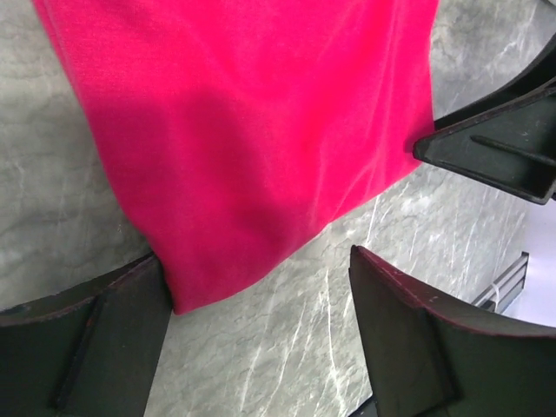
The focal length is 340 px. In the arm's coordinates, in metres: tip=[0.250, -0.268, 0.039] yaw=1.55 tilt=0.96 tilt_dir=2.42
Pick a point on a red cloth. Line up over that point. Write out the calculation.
Red cloth: pixel (249, 119)
Where the gripper would land: (244, 244)
Gap right in the image ≈ 0.000 m
Gap up in the image ≈ 0.056 m
Image right, in the arm's axes = (cos(yaw), sin(yaw)) = (cos(1.55), sin(1.55)) = (0.021, 1.000)
Image up, in the arm's axes = (-sin(yaw), cos(yaw)) = (-1.000, 0.021)
Move = gap right × image right + gap up × image up = 0.000 × (0.021, 1.000) + 0.056 × (-1.000, 0.021) = (-0.056, 0.001) m
Target = tip + move = (0.250, -0.268) + (-0.056, 0.001) = (0.194, -0.267) m
Length of the move = √((-0.056)² + 0.001²) = 0.056 m
Lined up before moving (within 0.02 m)? 0.056 ≥ 0.02, so no
